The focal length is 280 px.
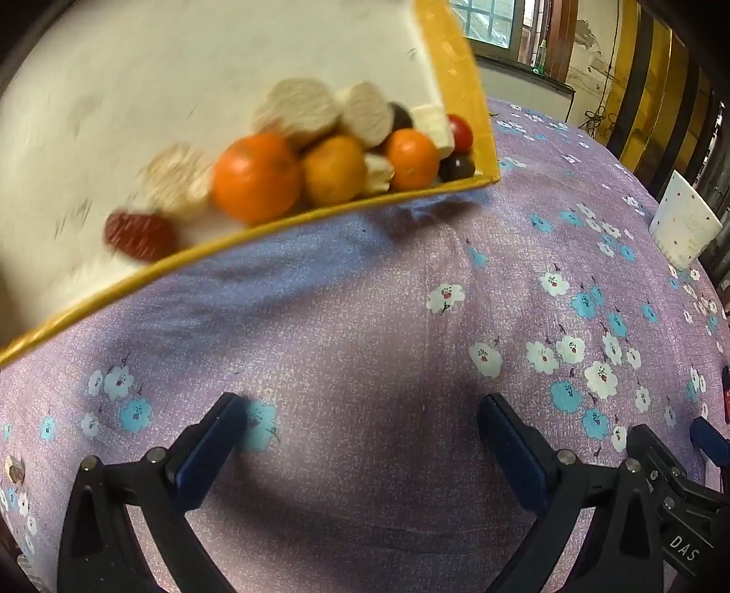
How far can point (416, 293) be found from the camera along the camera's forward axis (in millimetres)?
142

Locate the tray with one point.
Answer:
[320,215]

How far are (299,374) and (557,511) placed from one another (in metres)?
0.11

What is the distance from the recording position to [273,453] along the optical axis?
0.325ft

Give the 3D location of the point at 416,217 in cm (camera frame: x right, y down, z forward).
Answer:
(3.7, -6.4, 17.5)

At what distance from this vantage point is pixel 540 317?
5.21 inches

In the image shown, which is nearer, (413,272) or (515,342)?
(515,342)

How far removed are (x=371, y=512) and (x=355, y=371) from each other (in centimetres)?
6.0

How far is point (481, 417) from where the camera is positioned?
102mm

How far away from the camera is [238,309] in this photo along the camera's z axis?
137 millimetres

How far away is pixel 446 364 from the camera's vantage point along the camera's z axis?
120mm

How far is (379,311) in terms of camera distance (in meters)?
0.14

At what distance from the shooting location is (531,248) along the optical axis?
0.529 ft

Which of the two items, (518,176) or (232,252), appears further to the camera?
(518,176)

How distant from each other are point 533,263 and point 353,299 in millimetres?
118

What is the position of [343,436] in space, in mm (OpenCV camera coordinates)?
(-7, 48, 104)

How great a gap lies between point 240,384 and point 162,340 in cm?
5.8

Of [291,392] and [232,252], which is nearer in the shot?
[291,392]
